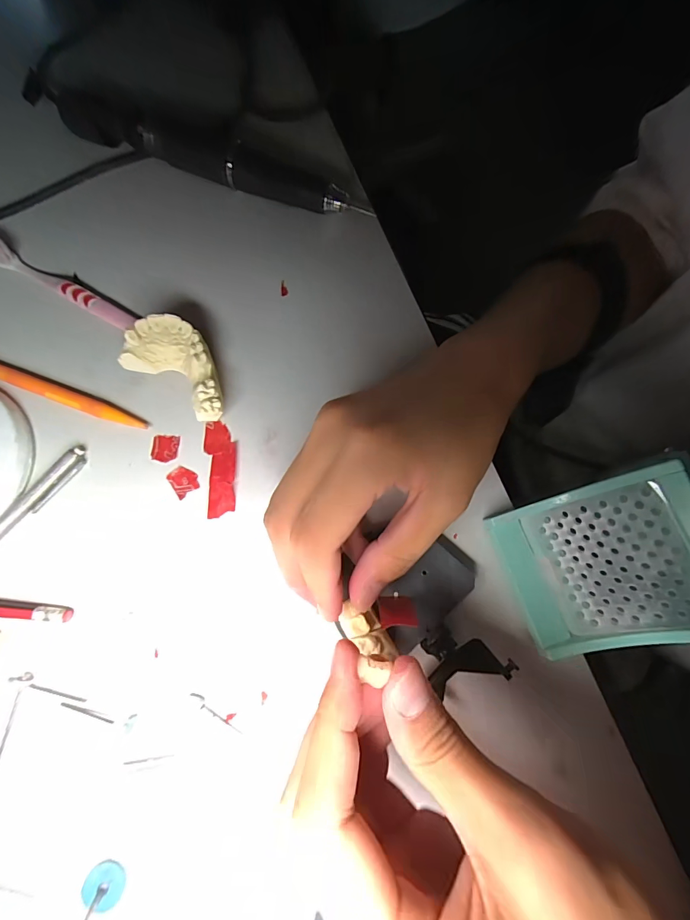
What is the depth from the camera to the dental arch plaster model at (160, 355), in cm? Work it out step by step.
Edges: (124, 332), (223, 400)
True size parallel to the image plane: about 6.9 cm
Apparent size = sqrt((223 - 124)^2 + (400 - 332)^2) = 120 px
Focal length: about 400 px
Distance = focal length * true size / apparent size = 400 * 6.9 / 120 = 23.0 cm
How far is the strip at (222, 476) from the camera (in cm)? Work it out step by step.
Edges: (219, 421), (219, 518)
True size parallel to the image plane: about 5.6 cm
Apparent size = 518 - 421 = 97 px
Distance = focal length * true size / apparent size = 400 * 5.6 / 97 = 23.1 cm
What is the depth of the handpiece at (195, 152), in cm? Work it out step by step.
Edges: (55, 103), (371, 210)
True size parallel to the image plane: about 21.4 cm
Apparent size = sqrt((371 - 55)^2 + (210 - 103)^2) = 334 px
Distance = focal length * true size / apparent size = 400 * 21.4 / 334 = 25.6 cm
